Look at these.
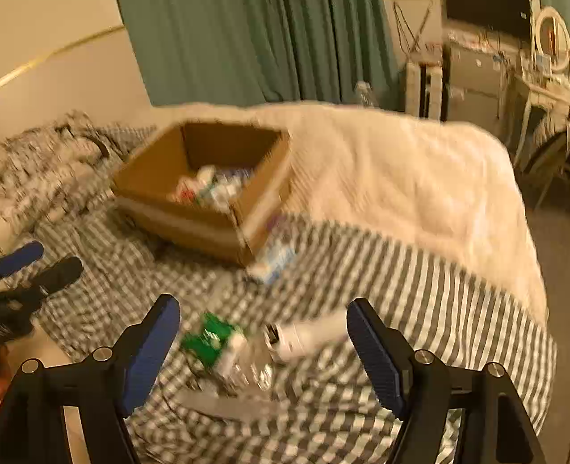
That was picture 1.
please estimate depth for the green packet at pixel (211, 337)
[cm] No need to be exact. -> 34 cm
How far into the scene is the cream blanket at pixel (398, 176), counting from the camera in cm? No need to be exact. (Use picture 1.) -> 51 cm
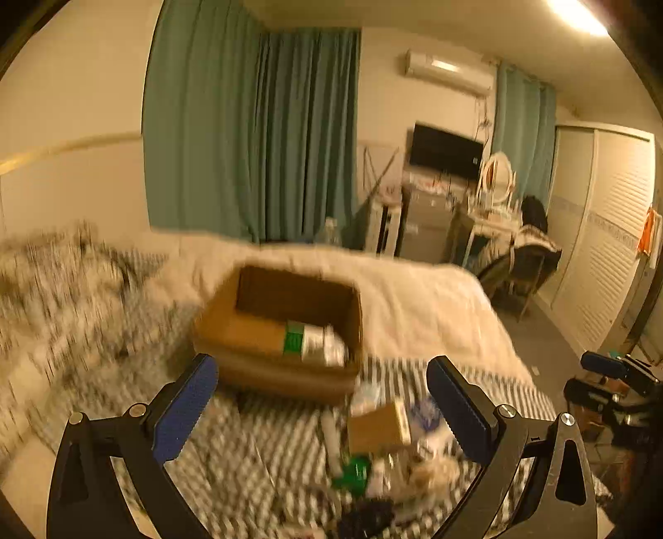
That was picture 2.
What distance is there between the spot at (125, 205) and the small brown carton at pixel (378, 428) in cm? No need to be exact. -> 117 cm
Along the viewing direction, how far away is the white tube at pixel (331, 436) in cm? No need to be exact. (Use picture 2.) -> 38 cm
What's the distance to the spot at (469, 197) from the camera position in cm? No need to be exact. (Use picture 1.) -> 46 cm
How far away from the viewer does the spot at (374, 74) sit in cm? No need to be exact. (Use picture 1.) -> 199 cm
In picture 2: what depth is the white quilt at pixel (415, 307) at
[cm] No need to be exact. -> 66 cm
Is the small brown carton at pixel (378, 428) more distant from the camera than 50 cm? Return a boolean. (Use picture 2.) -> False
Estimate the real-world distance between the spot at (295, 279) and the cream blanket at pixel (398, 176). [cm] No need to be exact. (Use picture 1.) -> 30 cm
